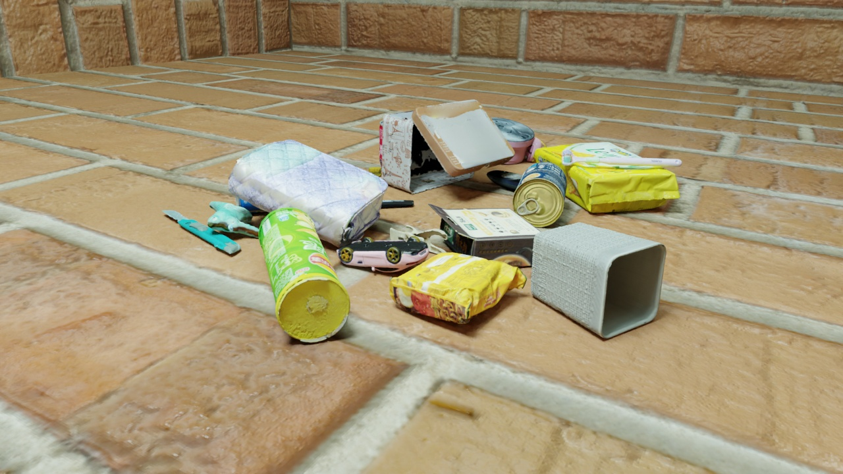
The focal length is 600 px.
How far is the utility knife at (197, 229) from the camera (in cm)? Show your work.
Opposite edges: (162, 212), (239, 251)
True size across the line of sight ≈ 12.0 cm
Size in pixels = sqrt((239 - 162)^2 + (251 - 212)^2) = 86 px
Distance = focal length * true size / size in pixels = 600 * 12.0 / 86 = 83.7 cm
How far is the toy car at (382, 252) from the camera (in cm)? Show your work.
Opposite edges: (337, 254), (429, 253)
True size across the line of sight ≈ 11.4 cm
Size in pixels = sqrt((429 - 337)^2 + (254 - 253)^2) = 92 px
Distance = focal length * true size / size in pixels = 600 * 11.4 / 92 = 74.3 cm
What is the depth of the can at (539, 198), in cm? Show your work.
Opposite edges: (540, 162), (540, 227)
True size across the line of sight ≈ 10.1 cm
Size in pixels = 227 - 162 = 65 px
Distance = focal length * true size / size in pixels = 600 * 10.1 / 65 = 93.2 cm
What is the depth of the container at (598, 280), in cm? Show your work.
Opposite edges: (530, 278), (662, 278)
True size across the line of sight ≈ 14.3 cm
Size in pixels = 662 - 530 = 132 px
Distance = focal length * true size / size in pixels = 600 * 14.3 / 132 = 65.0 cm
